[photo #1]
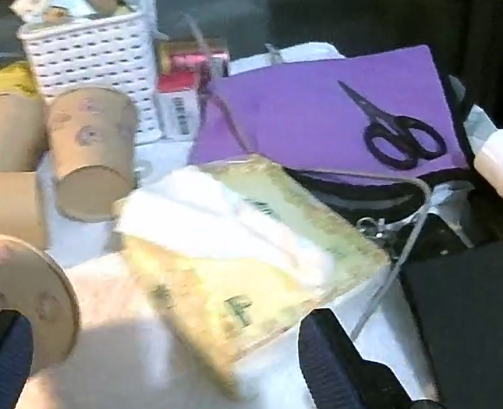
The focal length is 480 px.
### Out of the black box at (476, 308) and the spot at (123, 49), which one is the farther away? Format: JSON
{"value": "spot at (123, 49)"}

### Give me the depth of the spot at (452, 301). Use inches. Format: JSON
{"value_in": 9.1}

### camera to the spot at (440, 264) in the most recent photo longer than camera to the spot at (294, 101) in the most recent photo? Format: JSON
{"value": false}

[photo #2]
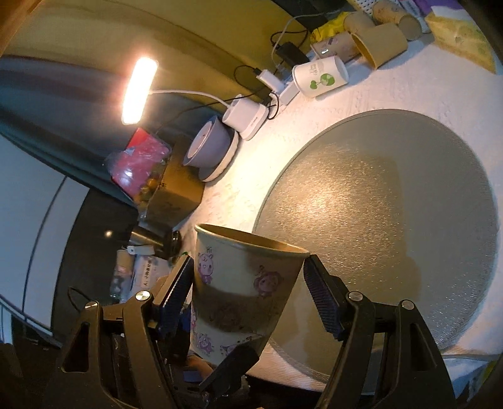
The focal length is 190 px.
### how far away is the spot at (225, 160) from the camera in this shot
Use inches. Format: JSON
{"value_in": 19.0}

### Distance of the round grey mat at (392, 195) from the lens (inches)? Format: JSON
{"value_in": 5.8}

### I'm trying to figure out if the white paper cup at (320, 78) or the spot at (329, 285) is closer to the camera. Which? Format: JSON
{"value": "spot at (329, 285)"}

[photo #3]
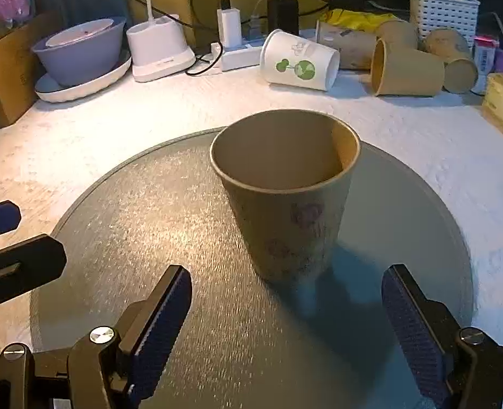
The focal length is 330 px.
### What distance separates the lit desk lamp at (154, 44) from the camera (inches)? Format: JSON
{"value_in": 18.5}

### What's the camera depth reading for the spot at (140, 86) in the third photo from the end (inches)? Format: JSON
{"value_in": 14.4}

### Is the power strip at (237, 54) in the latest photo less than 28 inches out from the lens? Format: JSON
{"value": true}

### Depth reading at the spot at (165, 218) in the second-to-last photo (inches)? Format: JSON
{"value_in": 23.5}

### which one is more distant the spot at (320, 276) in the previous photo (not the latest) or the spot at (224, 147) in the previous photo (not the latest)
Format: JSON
{"value": "spot at (224, 147) in the previous photo (not the latest)"}

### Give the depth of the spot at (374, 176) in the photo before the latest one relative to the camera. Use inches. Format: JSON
{"value_in": 6.7}

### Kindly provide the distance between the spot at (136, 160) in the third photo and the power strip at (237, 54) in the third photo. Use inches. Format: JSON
{"value_in": 9.5}

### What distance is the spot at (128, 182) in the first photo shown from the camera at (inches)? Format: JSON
{"value_in": 12.3}

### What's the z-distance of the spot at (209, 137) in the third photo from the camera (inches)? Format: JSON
{"value_in": 12.8}

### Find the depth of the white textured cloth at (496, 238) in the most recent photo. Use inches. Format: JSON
{"value_in": 7.7}

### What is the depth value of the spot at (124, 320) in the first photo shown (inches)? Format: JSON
{"value_in": 10.2}

